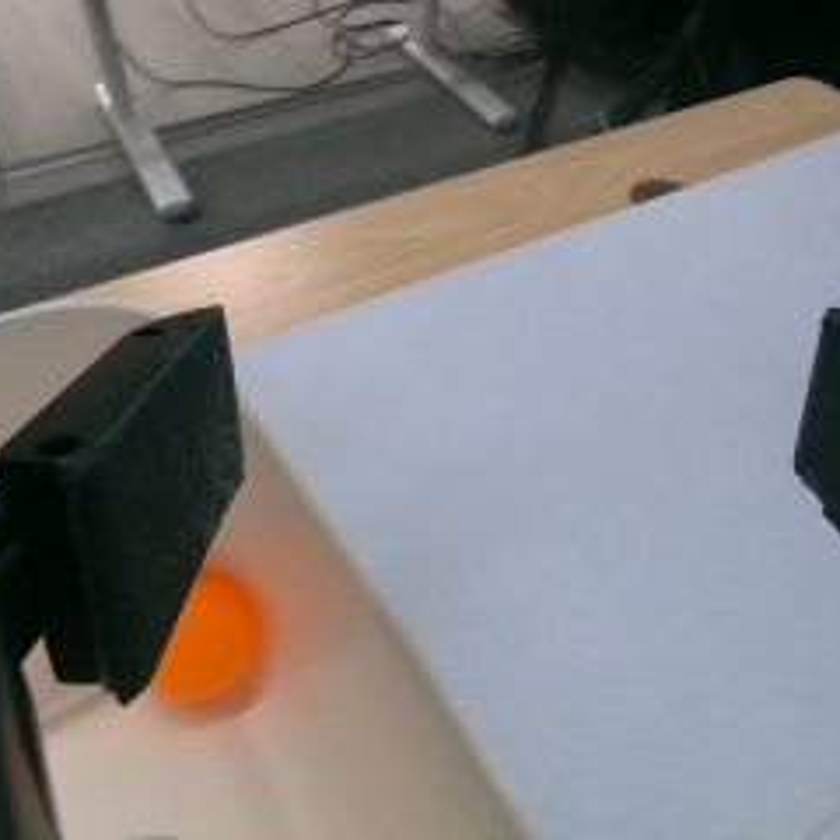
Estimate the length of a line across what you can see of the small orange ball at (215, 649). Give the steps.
Actual size ≈ 4.3 cm
Endpoints: (191, 707), (245, 582)
Size in pixels = √((245 − 191)² + (707 − 582)²) = 136 px
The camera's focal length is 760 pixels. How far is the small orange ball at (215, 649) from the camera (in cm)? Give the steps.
Distance = focal length × actual size / size in pixels = 760 × 4.3 / 136 = 24.0 cm
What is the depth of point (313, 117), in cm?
182.4
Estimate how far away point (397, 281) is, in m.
0.45
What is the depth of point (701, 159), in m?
0.56
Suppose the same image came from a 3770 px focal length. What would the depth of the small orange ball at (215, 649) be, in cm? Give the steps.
Distance = focal length × actual size / size in pixels = 3770 × 4.3 / 136 = 119.2 cm
